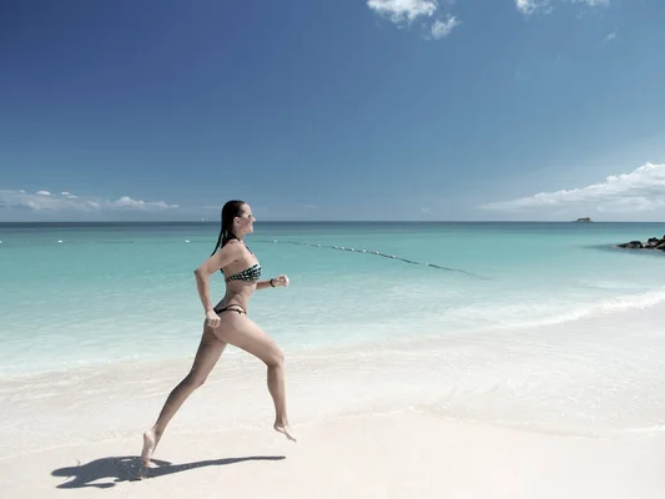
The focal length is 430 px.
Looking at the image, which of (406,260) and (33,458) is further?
(406,260)

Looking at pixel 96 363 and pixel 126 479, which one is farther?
pixel 96 363

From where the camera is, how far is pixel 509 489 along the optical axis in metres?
3.05

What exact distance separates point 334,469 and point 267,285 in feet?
5.08

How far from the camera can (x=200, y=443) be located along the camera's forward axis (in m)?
3.83

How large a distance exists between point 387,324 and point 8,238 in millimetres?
60330

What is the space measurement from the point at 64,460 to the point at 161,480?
0.96 metres

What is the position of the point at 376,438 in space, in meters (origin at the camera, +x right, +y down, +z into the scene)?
(0.39, 1.69, 3.85)

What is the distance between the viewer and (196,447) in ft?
12.4

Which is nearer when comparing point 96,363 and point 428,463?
point 428,463

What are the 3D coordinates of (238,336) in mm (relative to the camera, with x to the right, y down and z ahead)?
(-692, 646, 3246)

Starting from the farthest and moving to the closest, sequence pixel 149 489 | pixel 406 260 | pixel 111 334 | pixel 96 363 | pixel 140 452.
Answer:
pixel 406 260
pixel 111 334
pixel 96 363
pixel 140 452
pixel 149 489

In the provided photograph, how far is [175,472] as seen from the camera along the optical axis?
11.1ft

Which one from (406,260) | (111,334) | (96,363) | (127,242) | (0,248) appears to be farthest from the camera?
(127,242)

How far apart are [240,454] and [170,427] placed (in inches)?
37.1

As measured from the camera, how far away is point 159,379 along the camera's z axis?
5.71 m

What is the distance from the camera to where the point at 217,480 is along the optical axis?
128 inches

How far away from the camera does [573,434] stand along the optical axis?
388 cm

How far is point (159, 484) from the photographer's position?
127 inches

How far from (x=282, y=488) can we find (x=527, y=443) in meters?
2.12

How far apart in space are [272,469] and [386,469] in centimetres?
88

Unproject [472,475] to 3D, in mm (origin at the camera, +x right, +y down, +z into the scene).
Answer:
(1054, 1707, 3229)

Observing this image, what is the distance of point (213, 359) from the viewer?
11.0ft
